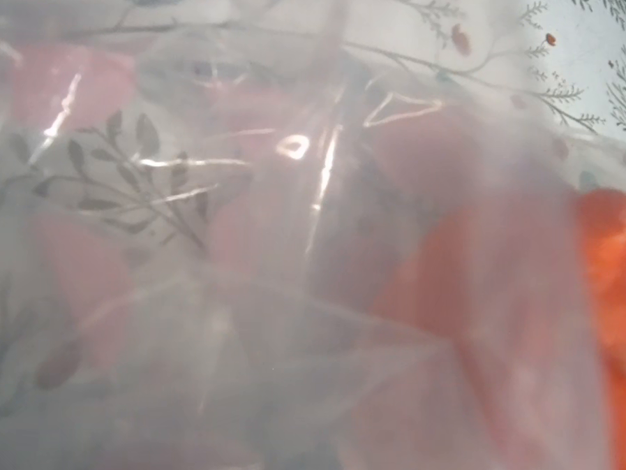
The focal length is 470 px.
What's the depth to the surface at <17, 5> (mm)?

The surface at <17, 5> sits about 90 millimeters away.

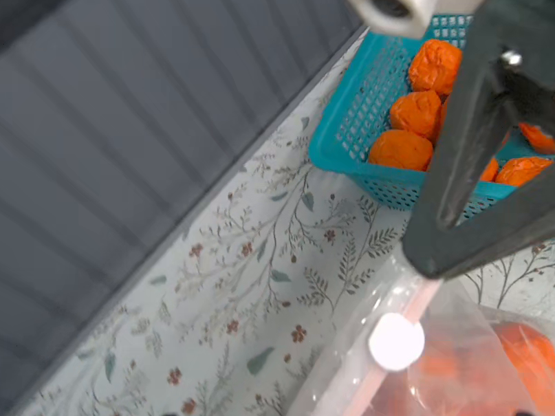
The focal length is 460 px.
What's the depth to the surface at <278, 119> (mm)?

The surface at <278, 119> sits about 686 millimeters away.

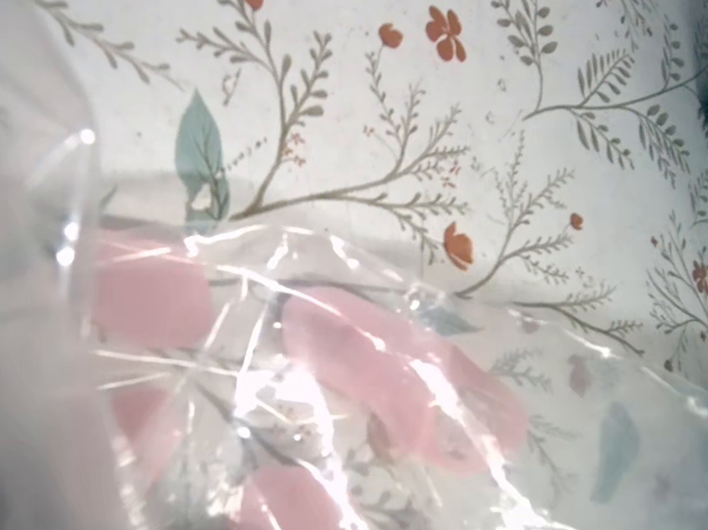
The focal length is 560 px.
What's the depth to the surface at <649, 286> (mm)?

The surface at <649, 286> sits about 214 millimeters away.

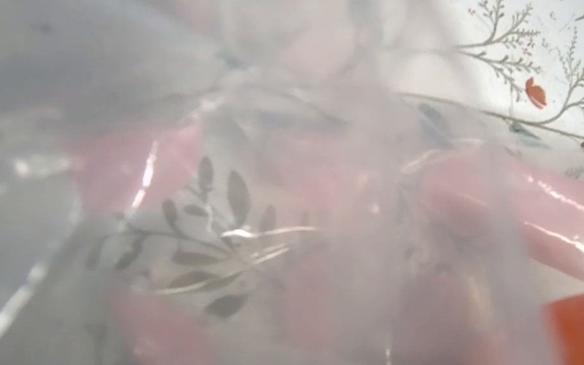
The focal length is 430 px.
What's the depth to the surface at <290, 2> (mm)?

The surface at <290, 2> sits about 126 millimeters away.

